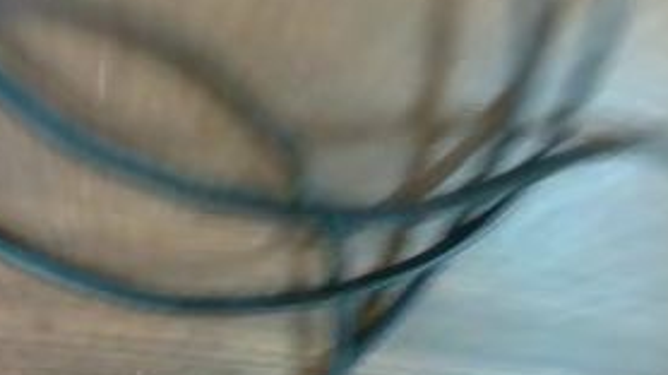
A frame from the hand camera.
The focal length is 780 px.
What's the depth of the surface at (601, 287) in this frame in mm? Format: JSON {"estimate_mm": 180}
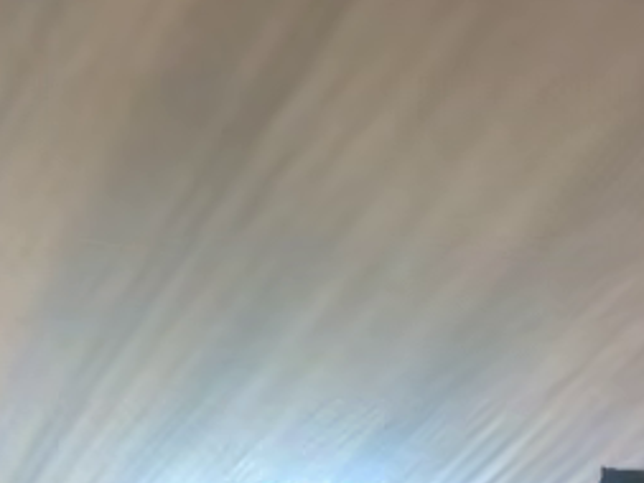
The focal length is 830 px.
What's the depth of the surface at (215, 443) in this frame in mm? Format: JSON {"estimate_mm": 288}
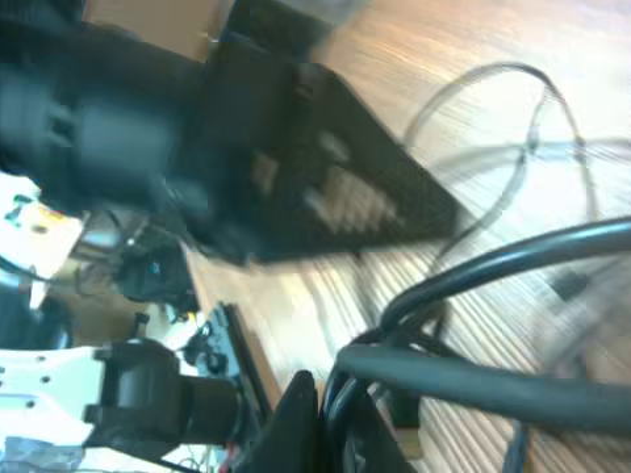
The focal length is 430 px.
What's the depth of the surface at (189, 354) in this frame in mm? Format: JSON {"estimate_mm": 527}
